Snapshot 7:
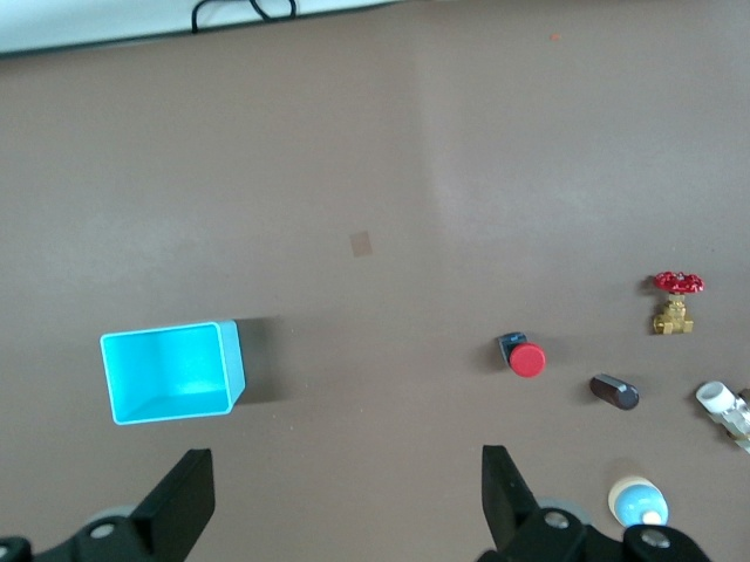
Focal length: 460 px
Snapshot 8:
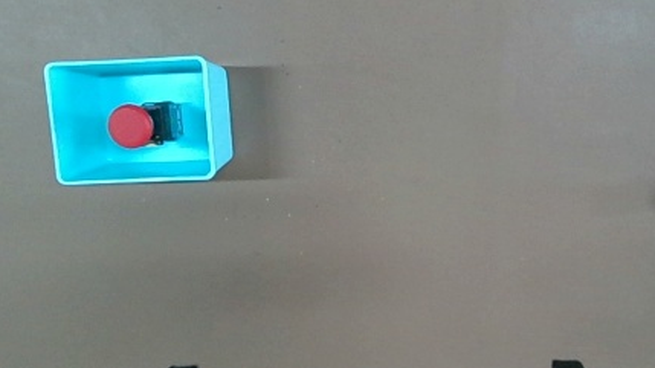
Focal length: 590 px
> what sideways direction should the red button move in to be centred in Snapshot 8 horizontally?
right
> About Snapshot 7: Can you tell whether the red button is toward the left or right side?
right
